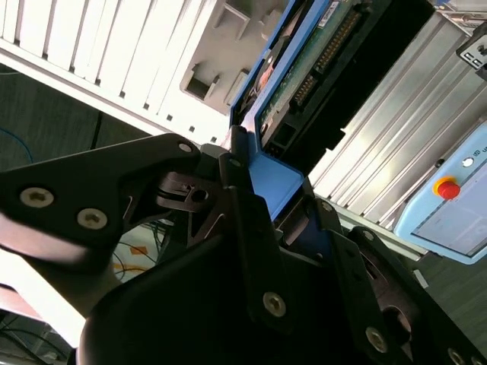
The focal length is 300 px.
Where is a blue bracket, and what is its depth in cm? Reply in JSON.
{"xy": [278, 179], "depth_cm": 13.3}
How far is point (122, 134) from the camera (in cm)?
138.5
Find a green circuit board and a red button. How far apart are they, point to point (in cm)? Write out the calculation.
Green circuit board: at (316, 57), depth ≈ 11.9 cm
Red button: at (447, 188), depth ≈ 47.2 cm
Gap in the image plane ≈ 30.0 cm
Depth gap = 47.2 - 11.9 = 35.3 cm
Straight-line distance = sqrt(gap in the image plane^2 + depth gap^2) = sqrt(30.0^2 + 35.3^2) = 46.3 cm
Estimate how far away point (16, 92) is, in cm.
129.8
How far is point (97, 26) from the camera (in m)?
0.422
